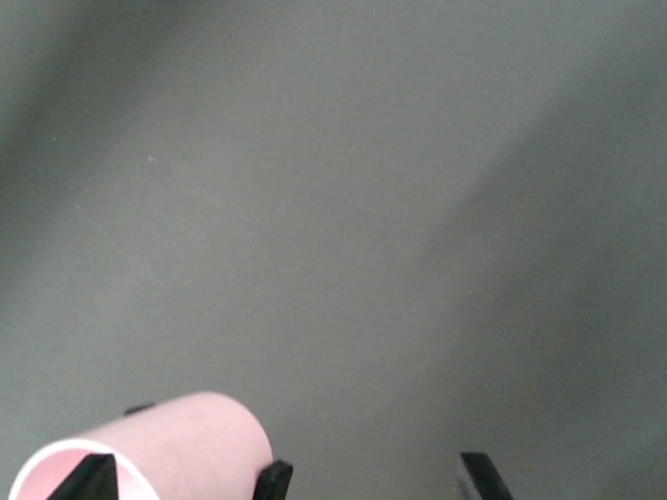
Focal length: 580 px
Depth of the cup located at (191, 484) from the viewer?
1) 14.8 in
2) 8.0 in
2) 8.0 in
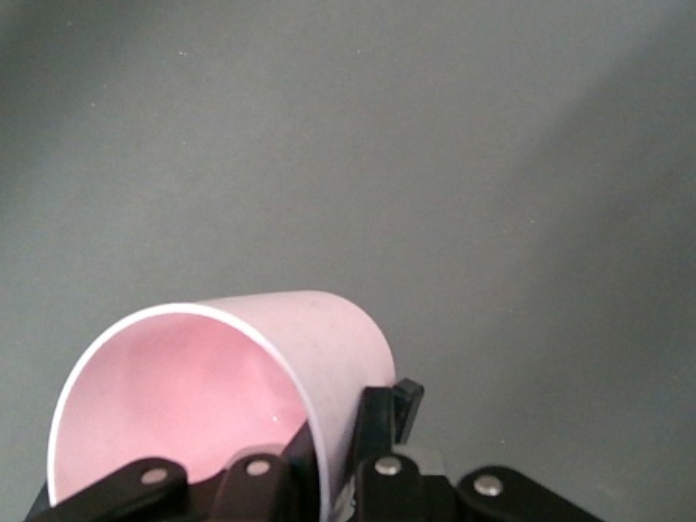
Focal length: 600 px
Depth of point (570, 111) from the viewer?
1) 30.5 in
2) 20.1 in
2) 20.1 in
